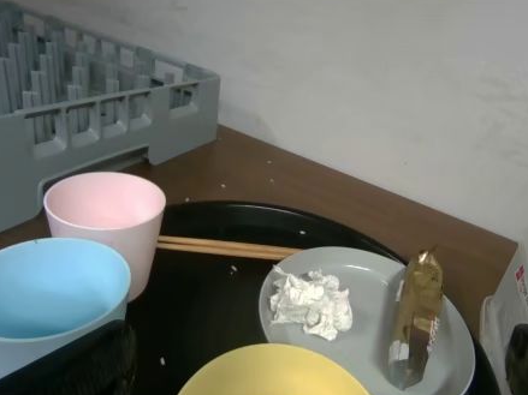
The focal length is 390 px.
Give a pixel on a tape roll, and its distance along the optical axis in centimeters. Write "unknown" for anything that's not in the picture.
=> unknown
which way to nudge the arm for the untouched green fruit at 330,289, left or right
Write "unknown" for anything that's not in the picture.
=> unknown
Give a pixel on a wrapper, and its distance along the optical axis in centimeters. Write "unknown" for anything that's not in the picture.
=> 415,315, 31.4 cm
